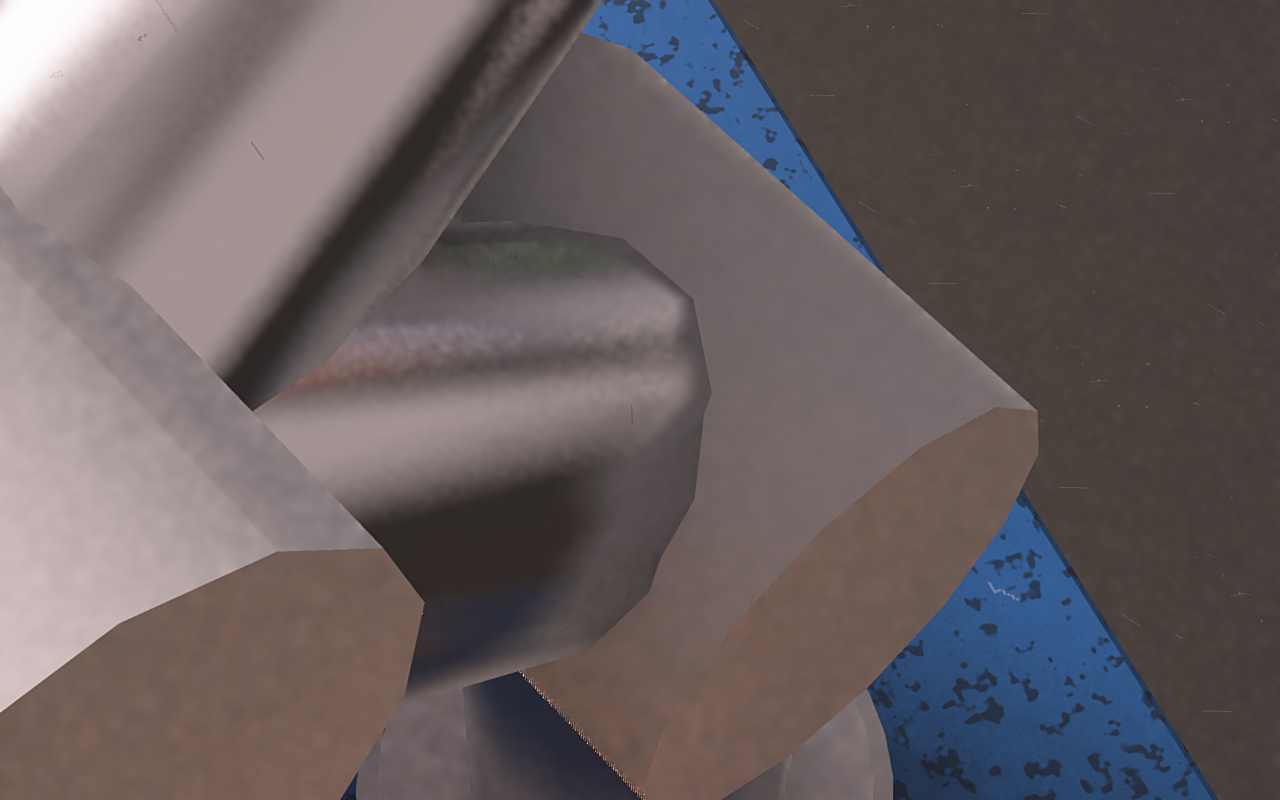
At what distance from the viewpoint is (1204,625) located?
1543 millimetres

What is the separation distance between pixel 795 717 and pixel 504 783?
7.5 cm

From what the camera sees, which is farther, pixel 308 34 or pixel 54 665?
pixel 308 34

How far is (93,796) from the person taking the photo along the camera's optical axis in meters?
0.23

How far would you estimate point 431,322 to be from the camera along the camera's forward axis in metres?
0.30

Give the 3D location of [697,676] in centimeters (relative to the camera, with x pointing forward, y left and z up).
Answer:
(33.1, -0.7, -3.4)

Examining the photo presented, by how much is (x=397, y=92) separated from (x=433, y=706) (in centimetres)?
22.3

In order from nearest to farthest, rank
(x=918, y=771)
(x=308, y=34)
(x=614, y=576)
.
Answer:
(x=308, y=34), (x=614, y=576), (x=918, y=771)

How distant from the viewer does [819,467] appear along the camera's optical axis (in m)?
0.33

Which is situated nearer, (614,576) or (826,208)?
(614,576)

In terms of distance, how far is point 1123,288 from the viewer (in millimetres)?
1657

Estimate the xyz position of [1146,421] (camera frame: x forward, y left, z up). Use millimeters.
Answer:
(1610, -301, -13)

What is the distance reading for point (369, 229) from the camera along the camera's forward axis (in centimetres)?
28.2

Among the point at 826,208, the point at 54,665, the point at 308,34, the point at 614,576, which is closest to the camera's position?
the point at 54,665

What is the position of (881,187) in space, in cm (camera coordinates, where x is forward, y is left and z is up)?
(169.1, -15.1, 13.3)

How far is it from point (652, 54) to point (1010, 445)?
26.8 centimetres

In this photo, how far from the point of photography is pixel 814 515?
32.7 cm

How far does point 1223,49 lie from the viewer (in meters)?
1.75

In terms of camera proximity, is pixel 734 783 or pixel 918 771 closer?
pixel 734 783

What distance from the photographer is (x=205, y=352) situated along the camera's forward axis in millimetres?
257

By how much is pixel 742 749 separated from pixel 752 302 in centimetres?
6.6

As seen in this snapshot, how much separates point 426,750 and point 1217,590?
3.711ft

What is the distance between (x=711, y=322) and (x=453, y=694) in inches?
6.67
